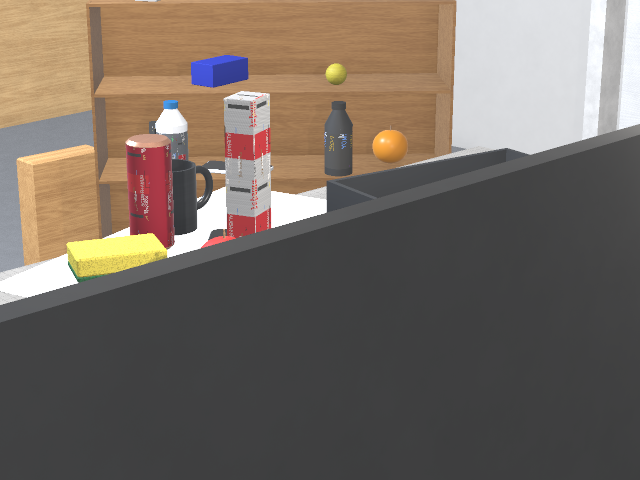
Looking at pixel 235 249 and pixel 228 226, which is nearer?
pixel 235 249

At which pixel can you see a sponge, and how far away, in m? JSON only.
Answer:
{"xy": [112, 255], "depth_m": 1.411}

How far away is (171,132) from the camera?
258.5cm

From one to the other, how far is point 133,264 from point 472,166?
56.5 centimetres

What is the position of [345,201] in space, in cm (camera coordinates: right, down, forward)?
(3.3, -4.9, 161.5)

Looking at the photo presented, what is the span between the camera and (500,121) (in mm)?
4914

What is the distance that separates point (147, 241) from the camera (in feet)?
4.782

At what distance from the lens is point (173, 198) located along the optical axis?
1.553 m

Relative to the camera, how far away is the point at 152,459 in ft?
2.239

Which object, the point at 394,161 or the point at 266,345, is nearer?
the point at 266,345

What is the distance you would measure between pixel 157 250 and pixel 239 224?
97 millimetres

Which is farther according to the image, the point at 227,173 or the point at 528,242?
the point at 227,173

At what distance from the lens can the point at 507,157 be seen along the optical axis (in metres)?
1.802

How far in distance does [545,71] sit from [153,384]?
4.221 metres

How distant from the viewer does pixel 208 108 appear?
2730 mm

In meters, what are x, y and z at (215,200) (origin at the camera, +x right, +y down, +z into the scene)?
(-0.142, -0.054, 1.715)

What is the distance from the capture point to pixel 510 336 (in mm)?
896

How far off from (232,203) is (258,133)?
8.7cm
